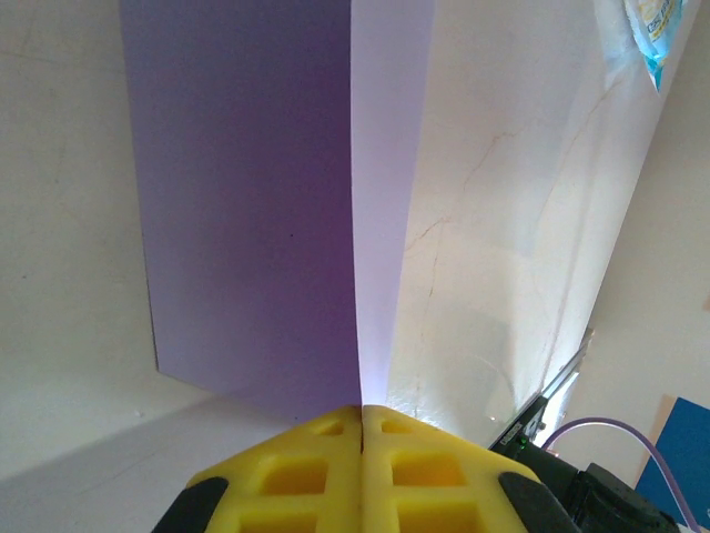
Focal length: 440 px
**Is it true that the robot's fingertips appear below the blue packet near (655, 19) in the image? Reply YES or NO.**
YES

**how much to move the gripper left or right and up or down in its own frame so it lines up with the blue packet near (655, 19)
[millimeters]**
Right 190 mm, up 94 mm

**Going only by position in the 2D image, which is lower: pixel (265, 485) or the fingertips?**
Pixel (265, 485)

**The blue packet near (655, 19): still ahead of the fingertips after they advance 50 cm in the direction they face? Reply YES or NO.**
NO

